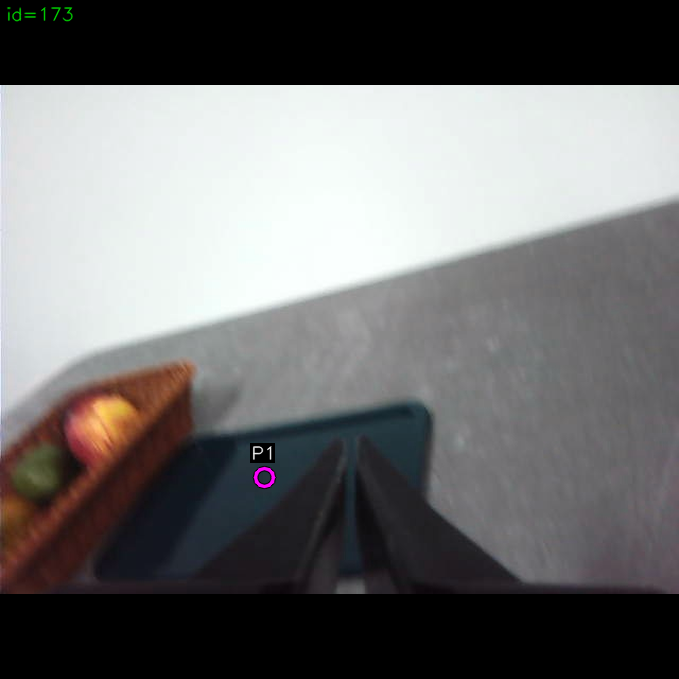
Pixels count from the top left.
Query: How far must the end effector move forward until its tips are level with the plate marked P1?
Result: 23.3 cm
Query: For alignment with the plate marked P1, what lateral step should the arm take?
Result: left: 7.1 cm
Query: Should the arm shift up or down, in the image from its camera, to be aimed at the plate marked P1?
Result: down
